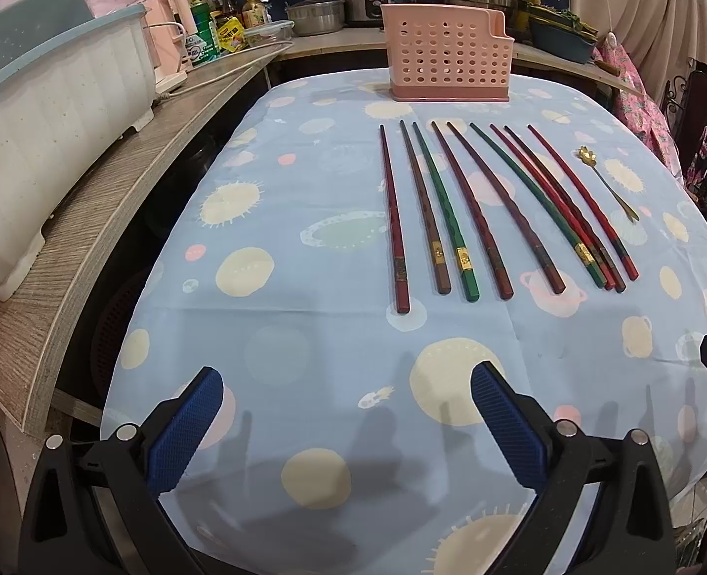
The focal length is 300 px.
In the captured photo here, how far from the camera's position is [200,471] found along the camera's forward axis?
134 millimetres

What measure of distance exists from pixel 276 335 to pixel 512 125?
36.4 cm

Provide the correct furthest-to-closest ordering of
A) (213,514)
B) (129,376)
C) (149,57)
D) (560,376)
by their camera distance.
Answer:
(149,57) → (129,376) → (560,376) → (213,514)

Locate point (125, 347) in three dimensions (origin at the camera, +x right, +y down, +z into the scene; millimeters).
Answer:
(-179, 49, 186)

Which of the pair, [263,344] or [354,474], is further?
[263,344]

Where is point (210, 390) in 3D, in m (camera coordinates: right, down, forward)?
(-0.053, 0.039, 0.100)

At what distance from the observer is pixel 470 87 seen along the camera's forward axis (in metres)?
0.343

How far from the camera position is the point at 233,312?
0.197 metres

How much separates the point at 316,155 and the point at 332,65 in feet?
1.642

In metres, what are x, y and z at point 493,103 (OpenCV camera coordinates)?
(0.209, -0.269, 0.353)

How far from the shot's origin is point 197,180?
500mm

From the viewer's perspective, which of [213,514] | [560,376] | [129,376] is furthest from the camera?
[129,376]

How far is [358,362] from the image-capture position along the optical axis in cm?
16.9

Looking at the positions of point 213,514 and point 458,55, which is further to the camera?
point 458,55

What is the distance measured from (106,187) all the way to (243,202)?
5.87 inches

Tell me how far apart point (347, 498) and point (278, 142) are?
0.355m

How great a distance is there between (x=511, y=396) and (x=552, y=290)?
13.1 centimetres

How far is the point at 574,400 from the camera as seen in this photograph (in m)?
0.134

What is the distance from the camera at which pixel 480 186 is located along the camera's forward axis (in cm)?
24.3

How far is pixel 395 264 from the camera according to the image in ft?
0.666

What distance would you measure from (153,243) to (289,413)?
0.572 m

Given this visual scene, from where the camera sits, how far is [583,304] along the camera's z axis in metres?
0.167

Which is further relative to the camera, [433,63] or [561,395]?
[433,63]
